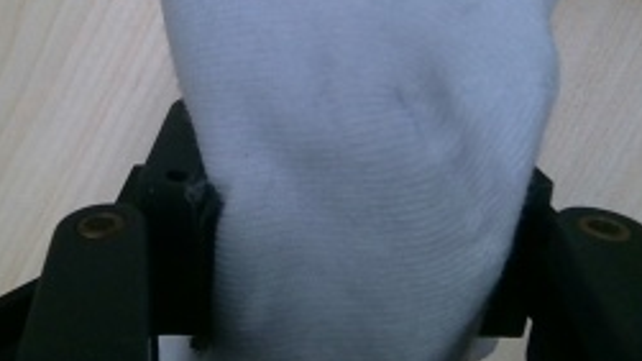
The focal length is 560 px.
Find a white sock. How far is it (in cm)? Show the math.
Location: (361, 108)
Opposite edges: (190, 116), (548, 116)
Apparent size = 548 − 190 = 358 px
True size ≈ 5.1 cm
Distance = focal length × true size / apparent size = 560 × 5.1 / 358 = 8.0 cm
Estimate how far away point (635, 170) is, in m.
0.186
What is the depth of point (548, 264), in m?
0.072
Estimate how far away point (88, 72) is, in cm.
23.0
